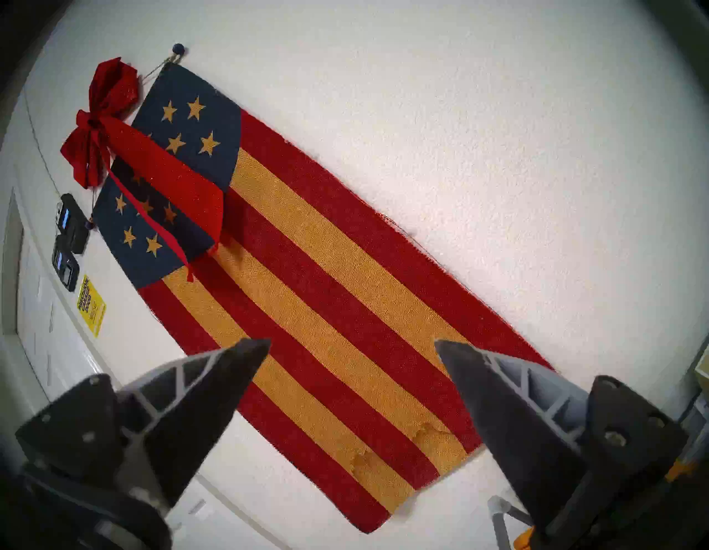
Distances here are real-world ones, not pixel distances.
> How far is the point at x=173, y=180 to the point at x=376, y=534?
61.5 centimeters.
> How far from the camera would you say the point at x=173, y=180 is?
34.6 centimeters.
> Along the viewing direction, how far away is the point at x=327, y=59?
30.8 centimeters.
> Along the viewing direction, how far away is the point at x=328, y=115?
31.6 centimeters.
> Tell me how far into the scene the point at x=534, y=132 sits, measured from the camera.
26.5 centimeters.
